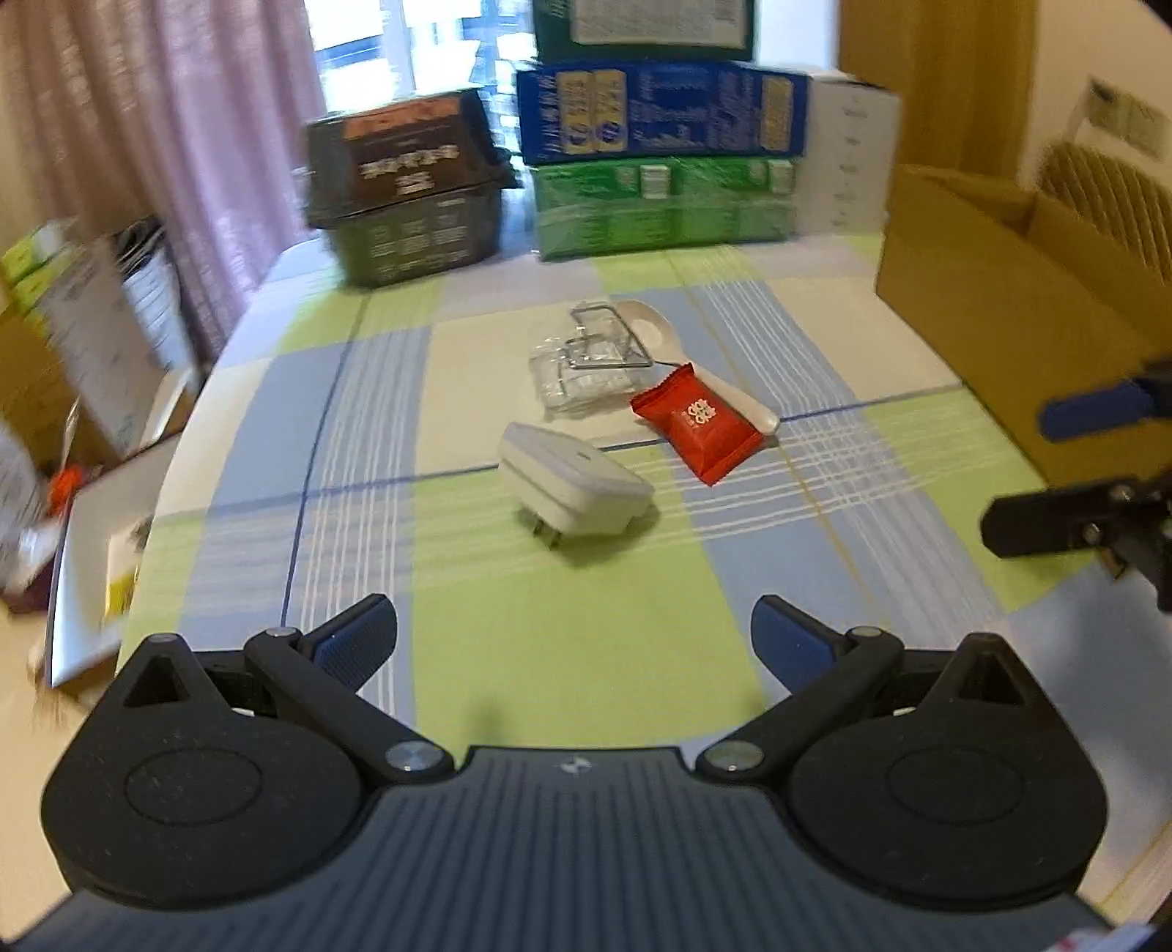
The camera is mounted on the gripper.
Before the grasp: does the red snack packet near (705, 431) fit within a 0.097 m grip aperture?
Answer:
yep
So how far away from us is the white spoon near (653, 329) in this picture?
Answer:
0.374 m from the camera.
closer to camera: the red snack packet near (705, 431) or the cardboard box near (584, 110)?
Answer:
That would be the red snack packet.
